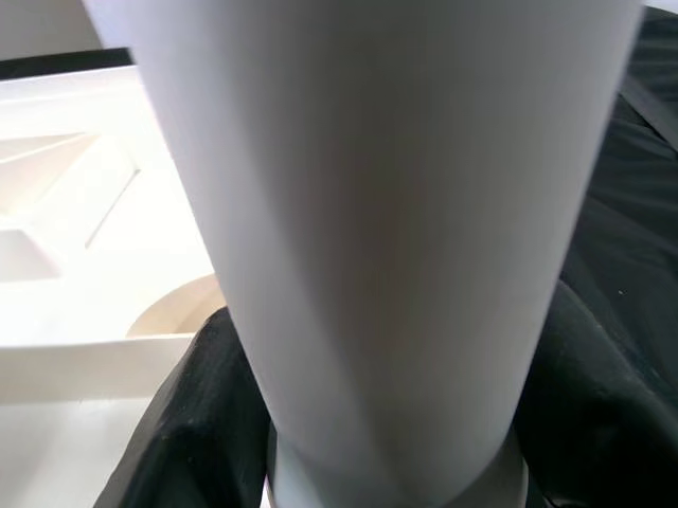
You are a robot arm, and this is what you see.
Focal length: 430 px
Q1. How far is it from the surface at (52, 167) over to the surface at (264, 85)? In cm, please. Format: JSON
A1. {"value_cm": 27.3}

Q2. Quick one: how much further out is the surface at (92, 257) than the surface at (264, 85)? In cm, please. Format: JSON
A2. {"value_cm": 17.1}

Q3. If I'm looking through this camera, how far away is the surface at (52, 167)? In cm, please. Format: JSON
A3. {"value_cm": 25.5}

